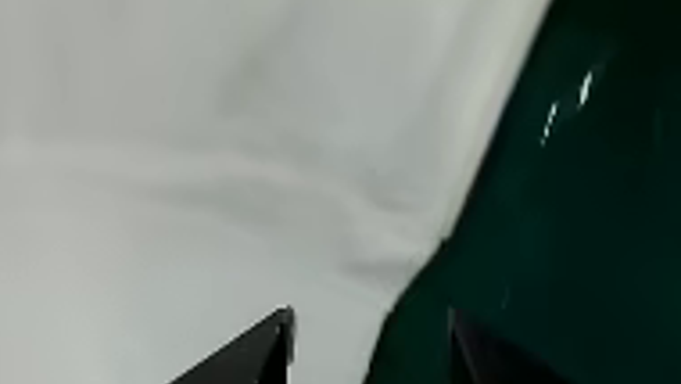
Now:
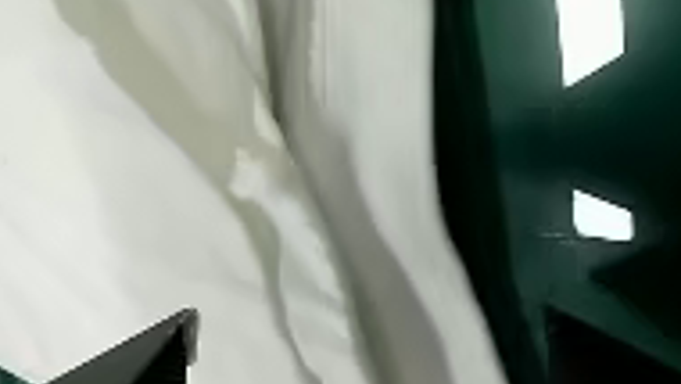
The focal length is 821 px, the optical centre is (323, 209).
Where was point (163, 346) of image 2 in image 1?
on the gripper
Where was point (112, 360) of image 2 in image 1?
on the gripper
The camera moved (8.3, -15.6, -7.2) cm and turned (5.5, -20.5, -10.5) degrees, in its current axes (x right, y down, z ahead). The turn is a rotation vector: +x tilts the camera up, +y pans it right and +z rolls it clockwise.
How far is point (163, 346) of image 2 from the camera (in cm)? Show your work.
Same point in image 1: it moves with the camera, so can't triangulate
Depth by eye ≈ 14.8 cm
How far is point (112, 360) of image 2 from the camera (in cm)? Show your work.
Same point in image 1: it moves with the camera, so can't triangulate
Depth by eye ≈ 13.9 cm
